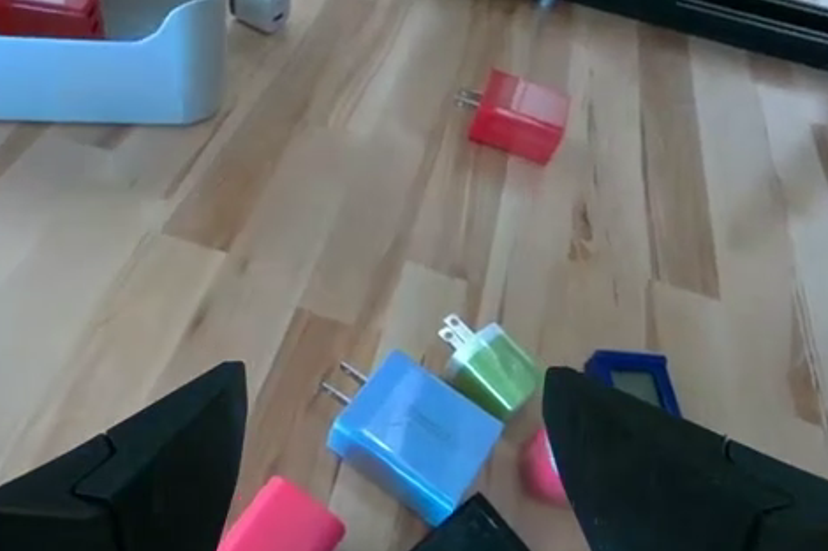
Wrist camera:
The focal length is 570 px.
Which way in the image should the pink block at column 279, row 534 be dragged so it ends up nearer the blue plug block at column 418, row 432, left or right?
right

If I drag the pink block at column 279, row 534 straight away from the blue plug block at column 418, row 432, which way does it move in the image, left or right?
left

